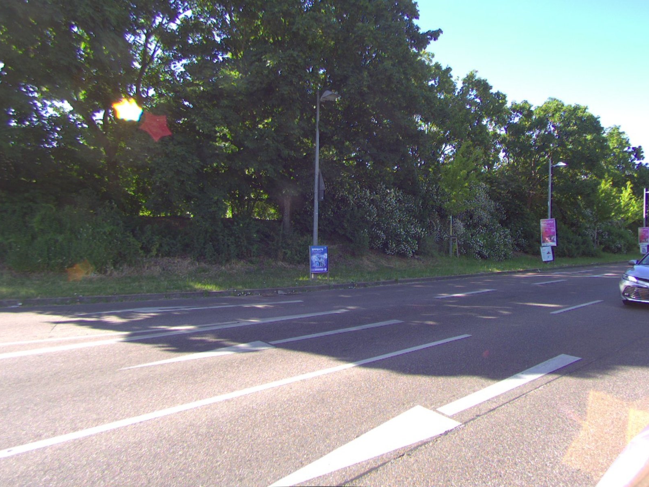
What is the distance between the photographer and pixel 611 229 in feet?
135

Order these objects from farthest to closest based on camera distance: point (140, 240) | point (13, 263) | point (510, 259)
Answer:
point (510, 259)
point (140, 240)
point (13, 263)

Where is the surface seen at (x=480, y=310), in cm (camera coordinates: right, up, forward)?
(336, -138, 868)

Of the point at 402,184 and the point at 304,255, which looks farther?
the point at 402,184

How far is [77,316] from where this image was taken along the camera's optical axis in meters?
7.66

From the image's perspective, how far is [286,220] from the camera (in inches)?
659

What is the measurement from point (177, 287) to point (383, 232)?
11434 millimetres

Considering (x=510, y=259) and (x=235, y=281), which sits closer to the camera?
(x=235, y=281)

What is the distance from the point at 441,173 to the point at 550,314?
18879 millimetres

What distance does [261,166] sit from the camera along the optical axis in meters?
13.6

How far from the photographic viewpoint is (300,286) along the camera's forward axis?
12337mm

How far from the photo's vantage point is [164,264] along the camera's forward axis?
43.9ft

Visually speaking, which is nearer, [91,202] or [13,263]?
[13,263]

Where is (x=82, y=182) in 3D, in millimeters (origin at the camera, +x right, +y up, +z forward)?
(-9524, 2330, 15799)

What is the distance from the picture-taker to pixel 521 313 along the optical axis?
27.7 feet

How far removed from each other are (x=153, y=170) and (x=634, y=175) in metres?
56.9

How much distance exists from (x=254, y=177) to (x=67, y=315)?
386 inches

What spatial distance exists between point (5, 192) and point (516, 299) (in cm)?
1844

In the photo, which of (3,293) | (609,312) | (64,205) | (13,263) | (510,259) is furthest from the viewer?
(510,259)

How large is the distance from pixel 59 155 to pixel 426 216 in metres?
17.8

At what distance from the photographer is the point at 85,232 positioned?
12.4m

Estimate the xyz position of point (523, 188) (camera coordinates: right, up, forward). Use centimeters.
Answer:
(1528, 408, 3091)

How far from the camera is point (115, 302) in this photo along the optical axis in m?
9.42
